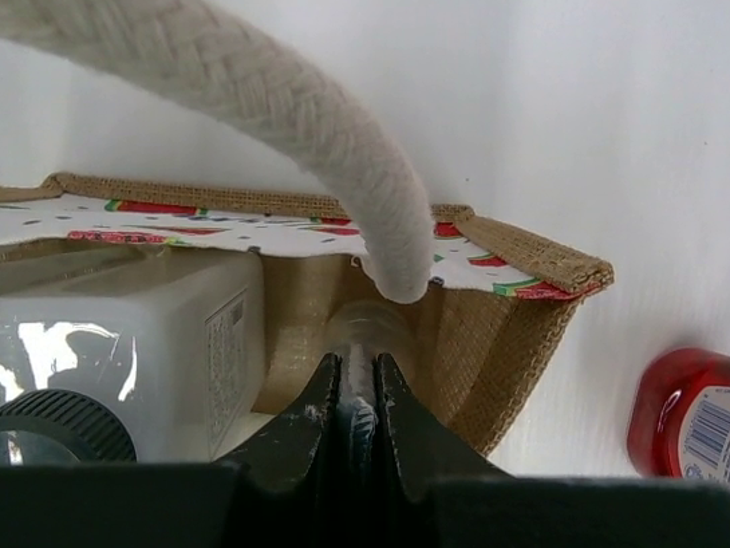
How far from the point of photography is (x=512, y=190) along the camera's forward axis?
0.922 feet

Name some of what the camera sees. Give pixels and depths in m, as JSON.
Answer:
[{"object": "pale tube", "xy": [369, 328], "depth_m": 0.257}]

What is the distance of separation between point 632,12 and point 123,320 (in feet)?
0.939

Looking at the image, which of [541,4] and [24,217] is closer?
[24,217]

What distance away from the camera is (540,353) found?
134mm

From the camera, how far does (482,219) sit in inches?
9.60

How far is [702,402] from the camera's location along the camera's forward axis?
253 mm

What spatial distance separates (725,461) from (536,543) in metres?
0.260

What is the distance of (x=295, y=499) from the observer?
4.1 centimetres

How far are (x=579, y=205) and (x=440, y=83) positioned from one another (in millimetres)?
99

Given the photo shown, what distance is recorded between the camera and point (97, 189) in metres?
0.270

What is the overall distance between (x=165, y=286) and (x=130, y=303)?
2.6 cm

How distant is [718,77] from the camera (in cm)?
27.8

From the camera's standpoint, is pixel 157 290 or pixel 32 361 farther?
pixel 157 290

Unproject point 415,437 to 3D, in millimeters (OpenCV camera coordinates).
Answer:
(9, 27, 87)

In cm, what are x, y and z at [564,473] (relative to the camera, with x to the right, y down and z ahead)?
(11.8, 11.8, 30.2)

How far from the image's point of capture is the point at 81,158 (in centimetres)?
27.1

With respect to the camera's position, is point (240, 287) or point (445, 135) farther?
point (445, 135)
